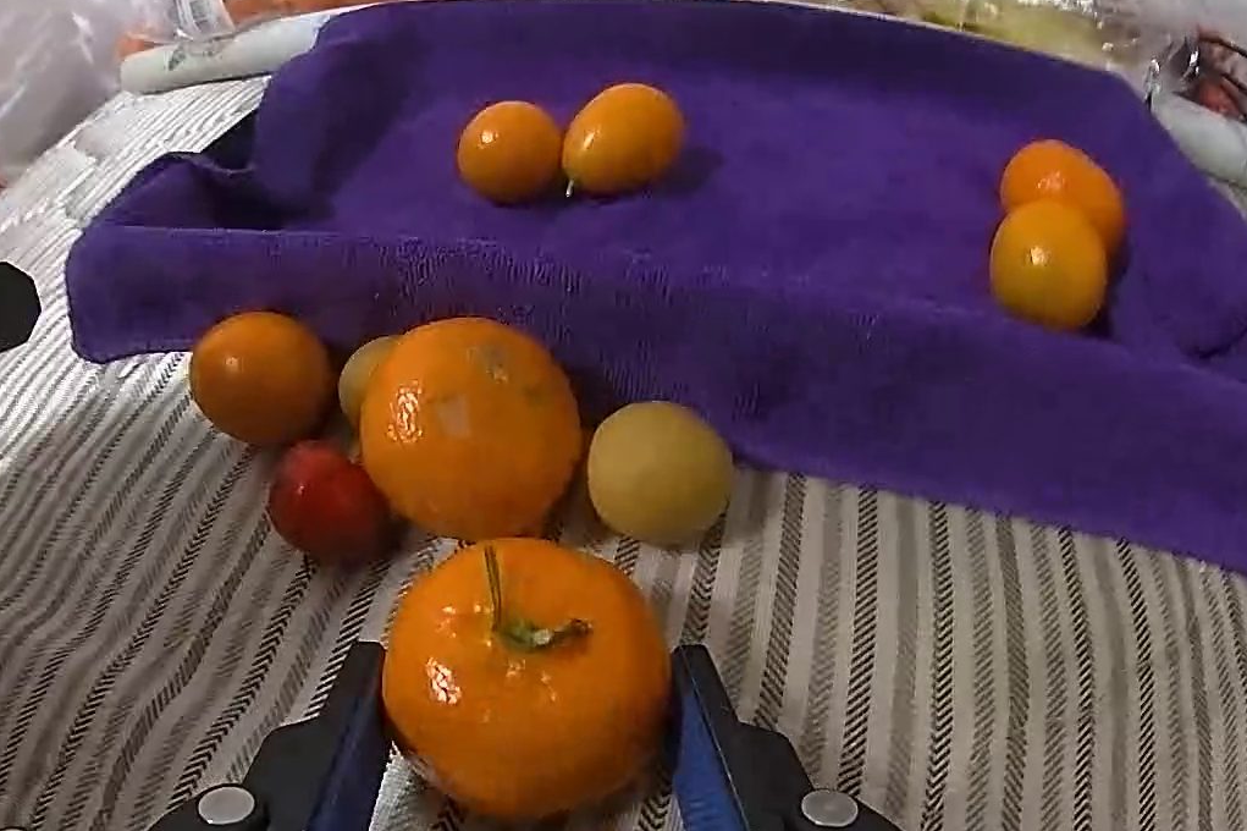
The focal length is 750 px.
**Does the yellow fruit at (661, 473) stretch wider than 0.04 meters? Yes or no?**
no

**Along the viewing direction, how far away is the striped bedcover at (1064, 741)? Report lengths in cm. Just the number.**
10.5

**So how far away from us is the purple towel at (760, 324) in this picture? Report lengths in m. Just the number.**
0.136

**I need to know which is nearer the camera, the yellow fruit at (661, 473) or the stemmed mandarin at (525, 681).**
stemmed mandarin

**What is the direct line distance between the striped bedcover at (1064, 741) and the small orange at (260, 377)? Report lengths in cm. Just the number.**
18.0

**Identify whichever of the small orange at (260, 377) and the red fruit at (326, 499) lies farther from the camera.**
small orange

